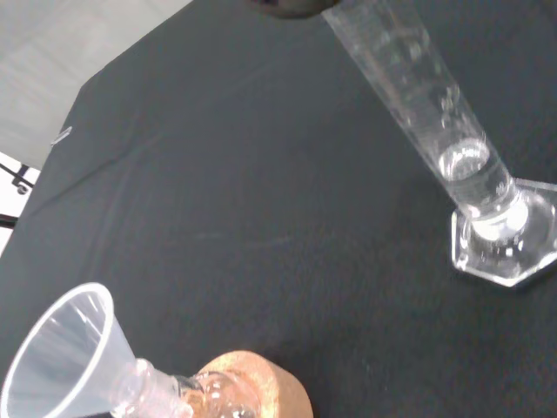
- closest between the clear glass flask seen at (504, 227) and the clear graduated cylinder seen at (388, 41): clear graduated cylinder
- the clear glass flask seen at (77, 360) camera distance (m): 0.23
